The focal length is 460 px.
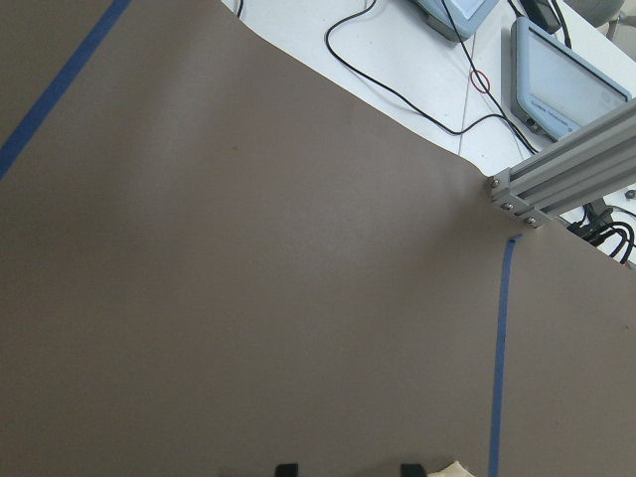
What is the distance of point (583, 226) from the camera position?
2.098ft

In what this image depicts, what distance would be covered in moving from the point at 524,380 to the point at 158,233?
332mm

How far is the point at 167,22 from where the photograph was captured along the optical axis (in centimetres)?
35.7

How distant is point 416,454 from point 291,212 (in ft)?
0.655

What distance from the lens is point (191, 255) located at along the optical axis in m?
0.305

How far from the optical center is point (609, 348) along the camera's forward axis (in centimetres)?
48.3

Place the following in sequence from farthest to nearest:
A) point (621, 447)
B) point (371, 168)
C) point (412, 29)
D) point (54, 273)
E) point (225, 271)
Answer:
point (412, 29)
point (621, 447)
point (371, 168)
point (225, 271)
point (54, 273)

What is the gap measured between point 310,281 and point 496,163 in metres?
0.454

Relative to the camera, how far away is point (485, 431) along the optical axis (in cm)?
37.0

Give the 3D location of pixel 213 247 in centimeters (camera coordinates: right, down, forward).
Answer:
(-7.1, 0.5, 31.4)

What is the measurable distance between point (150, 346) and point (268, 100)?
21.4 cm

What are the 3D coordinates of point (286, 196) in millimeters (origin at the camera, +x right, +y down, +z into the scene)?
(-24, -35, 356)

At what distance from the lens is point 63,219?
27.5 centimetres

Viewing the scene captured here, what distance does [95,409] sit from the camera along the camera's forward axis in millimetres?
251

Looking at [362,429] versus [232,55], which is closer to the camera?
[362,429]

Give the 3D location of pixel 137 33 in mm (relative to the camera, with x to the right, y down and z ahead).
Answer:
(-134, -154, 342)

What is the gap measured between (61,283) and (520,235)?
412 mm

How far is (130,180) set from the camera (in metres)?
0.302

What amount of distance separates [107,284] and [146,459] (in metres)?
0.101

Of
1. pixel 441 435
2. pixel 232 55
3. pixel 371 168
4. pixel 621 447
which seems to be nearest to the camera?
pixel 441 435

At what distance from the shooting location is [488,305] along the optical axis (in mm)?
419

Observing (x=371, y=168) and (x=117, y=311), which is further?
(x=371, y=168)

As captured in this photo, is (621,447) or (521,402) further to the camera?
(621,447)
